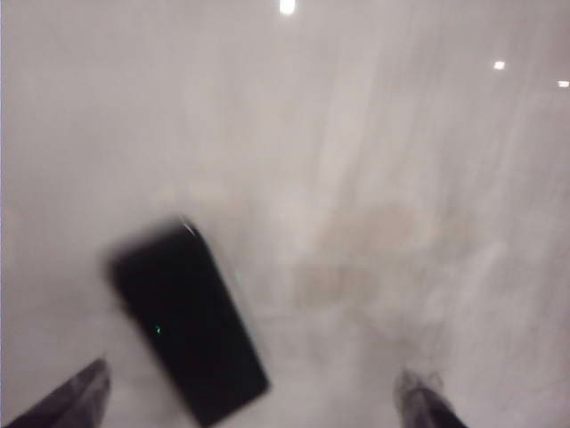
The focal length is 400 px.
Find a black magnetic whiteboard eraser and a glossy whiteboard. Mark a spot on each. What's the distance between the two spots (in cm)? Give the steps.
Black magnetic whiteboard eraser: at (188, 322), depth ≈ 25.1 cm
Glossy whiteboard: at (374, 178), depth ≈ 28.2 cm
Difference in the image plane ≈ 15.2 cm
Depth difference = 28.2 - 25.1 = 3.1 cm
Total distance = √(difference in the image plane² + depth difference²) = √(15.2² + 3.1²) = 15.5 cm
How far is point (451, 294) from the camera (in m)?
0.347
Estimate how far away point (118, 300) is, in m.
0.231
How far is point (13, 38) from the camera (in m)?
0.178
